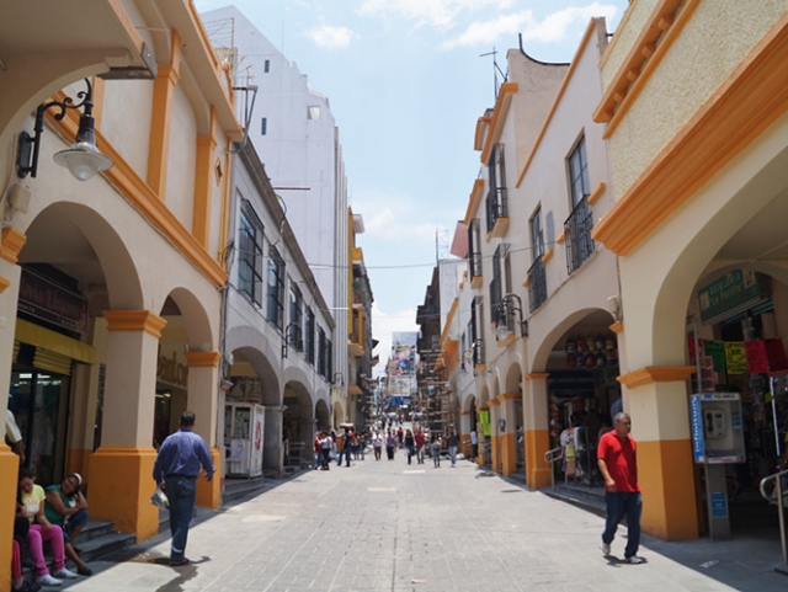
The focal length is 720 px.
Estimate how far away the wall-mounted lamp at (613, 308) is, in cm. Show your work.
Opposite edges: (612, 295), (617, 321)
True size ≈ 38.3 cm
Apparent size = √((617 − 612)² + (321 − 295)²) = 26 px
Depth = focal length × true size / apparent size = 720 × 38.3 / 26 = 1060.6 cm
